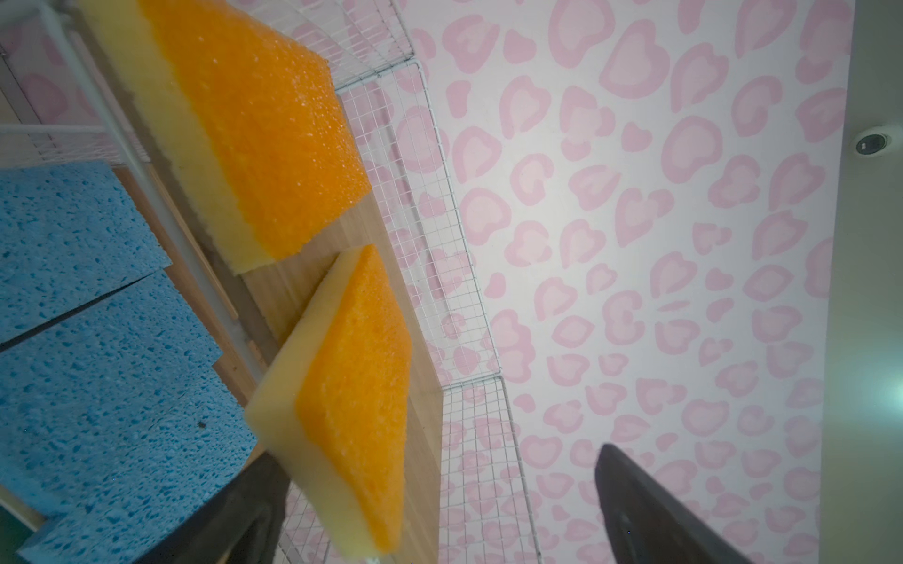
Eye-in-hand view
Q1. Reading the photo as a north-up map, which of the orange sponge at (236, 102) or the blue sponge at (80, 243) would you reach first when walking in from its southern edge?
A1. The blue sponge.

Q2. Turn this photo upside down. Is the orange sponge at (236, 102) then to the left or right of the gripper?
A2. Right.

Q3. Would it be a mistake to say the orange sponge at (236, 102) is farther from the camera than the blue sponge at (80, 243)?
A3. Yes.

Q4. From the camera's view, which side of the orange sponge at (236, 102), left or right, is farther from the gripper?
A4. Left.

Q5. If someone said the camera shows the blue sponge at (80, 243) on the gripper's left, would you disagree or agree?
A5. Agree.

